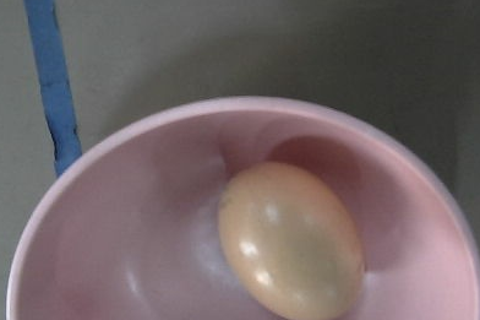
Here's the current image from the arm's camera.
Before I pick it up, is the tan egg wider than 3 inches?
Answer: No.
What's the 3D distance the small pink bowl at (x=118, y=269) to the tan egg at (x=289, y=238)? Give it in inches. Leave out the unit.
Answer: 2.5
